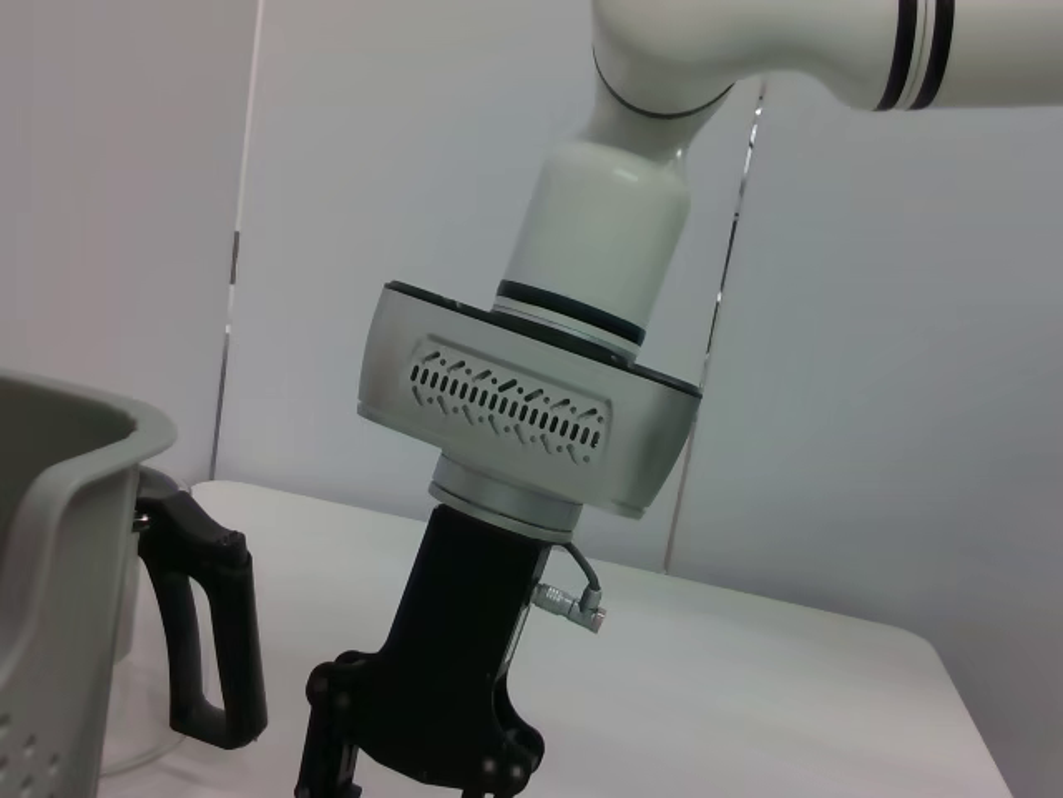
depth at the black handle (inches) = 16.4
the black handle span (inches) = 4.4
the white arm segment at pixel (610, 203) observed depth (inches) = 13.2
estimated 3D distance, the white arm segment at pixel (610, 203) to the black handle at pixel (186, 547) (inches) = 8.8
